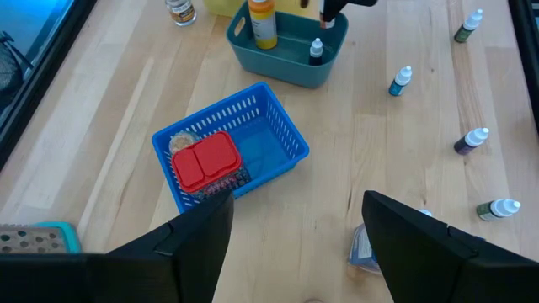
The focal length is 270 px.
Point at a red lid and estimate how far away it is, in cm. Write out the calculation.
Pixel: (208, 160)
Endpoints: (177, 176), (235, 147)
Size in pixels = √((235 − 177)² + (176 − 147)²) = 65 px
True size ≈ 6.3 cm
Distance = focal length × true size ÷ size in pixels = 270 × 6.3 ÷ 65 = 26.2 cm
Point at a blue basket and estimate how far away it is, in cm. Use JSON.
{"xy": [249, 114], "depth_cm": 36.6}
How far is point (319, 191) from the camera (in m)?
0.337
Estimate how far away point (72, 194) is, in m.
0.359
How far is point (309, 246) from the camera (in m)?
0.313
